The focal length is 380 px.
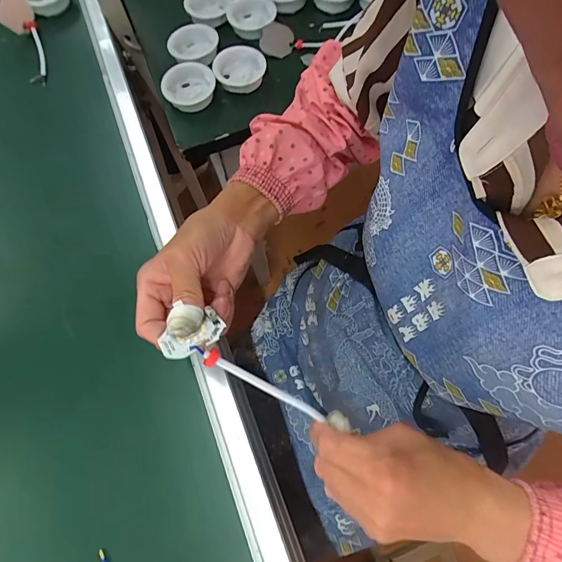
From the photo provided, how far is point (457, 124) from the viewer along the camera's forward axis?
0.243 metres

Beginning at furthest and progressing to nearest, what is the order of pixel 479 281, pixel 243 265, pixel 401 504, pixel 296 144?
pixel 296 144 > pixel 243 265 > pixel 479 281 > pixel 401 504

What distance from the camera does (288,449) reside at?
0.539 metres

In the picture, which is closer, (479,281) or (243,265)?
(479,281)

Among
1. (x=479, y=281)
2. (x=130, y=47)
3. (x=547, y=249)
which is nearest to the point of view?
(x=547, y=249)

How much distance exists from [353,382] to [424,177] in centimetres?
25.6

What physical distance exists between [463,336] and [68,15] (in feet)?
2.111

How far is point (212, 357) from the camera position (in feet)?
0.870

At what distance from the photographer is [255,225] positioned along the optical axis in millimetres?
336

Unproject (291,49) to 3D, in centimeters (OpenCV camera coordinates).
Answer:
(1.6, -33.9, 55.3)

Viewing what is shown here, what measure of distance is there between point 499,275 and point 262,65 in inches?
17.26

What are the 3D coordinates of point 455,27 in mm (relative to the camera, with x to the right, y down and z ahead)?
(105, -153, 228)

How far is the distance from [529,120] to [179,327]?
24.5 centimetres

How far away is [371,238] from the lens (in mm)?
349

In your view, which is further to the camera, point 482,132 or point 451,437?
point 451,437

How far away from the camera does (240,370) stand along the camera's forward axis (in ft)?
0.885

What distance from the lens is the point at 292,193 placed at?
376 mm

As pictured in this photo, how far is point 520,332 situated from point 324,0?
1.932ft

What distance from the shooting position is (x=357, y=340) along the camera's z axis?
1.400 feet

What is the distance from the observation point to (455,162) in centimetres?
25.2

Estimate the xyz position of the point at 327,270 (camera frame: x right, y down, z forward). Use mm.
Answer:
(62, -14, 504)

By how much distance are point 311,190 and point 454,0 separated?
7.75 inches

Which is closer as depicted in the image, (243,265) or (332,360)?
(243,265)
